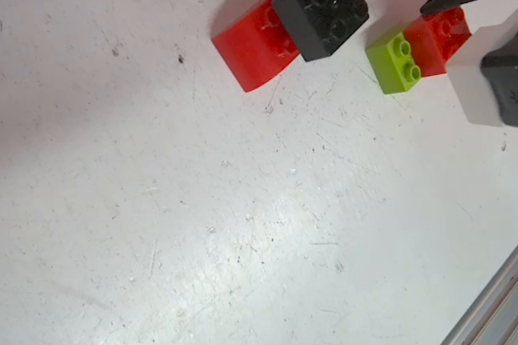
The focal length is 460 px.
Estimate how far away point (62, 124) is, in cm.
19.4
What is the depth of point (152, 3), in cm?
21.5
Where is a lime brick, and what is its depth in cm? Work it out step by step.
Location: (396, 70)
Endpoints: (384, 39), (405, 91)
Apparent span = √((405 - 384)² + (91 - 39)²) = 56 px
Actual span ≈ 3.3 cm
Depth = focal length × actual span / apparent span = 460 × 3.3 / 56 = 27.1 cm
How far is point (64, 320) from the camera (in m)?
0.193
